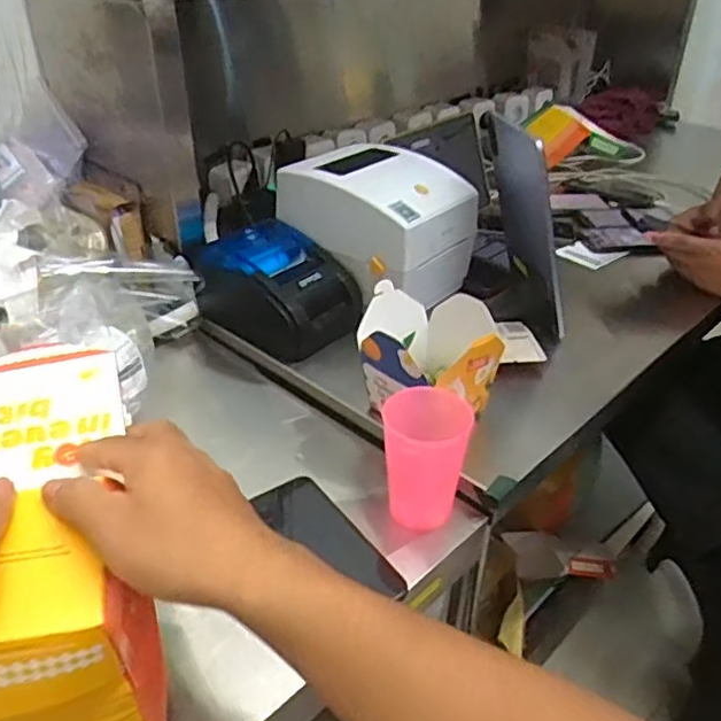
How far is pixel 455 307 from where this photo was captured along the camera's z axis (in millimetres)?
719

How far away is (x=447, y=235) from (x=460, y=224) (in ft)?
0.124

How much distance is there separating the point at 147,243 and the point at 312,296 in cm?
26.0

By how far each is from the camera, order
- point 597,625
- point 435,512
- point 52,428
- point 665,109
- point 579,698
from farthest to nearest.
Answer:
point 665,109
point 597,625
point 435,512
point 52,428
point 579,698

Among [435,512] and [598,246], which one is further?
[598,246]

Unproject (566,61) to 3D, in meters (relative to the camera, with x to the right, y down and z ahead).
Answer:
(0.475, -0.689, 1.583)

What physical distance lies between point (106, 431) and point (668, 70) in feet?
5.849

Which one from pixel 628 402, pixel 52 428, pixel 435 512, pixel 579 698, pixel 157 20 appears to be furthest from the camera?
pixel 628 402

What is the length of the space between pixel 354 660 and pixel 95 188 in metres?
0.785

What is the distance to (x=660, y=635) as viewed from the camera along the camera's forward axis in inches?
52.80

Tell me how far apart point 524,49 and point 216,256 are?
3.755 feet

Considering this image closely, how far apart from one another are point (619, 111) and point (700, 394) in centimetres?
99.4

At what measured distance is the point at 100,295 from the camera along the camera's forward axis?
0.688 metres

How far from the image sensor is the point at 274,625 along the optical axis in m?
0.329

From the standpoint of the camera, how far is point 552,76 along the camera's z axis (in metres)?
1.597

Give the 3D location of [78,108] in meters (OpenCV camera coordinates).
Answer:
(-0.374, -0.334, 0.915)

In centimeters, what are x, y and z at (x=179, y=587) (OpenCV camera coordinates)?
(-8.7, 11.0, 32.9)

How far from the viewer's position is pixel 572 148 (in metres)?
1.387

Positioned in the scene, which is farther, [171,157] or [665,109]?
[665,109]

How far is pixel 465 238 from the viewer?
2.999ft

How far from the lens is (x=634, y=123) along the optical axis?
1.576 metres

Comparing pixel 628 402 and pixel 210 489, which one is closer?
pixel 210 489

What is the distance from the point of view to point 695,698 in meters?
1.319
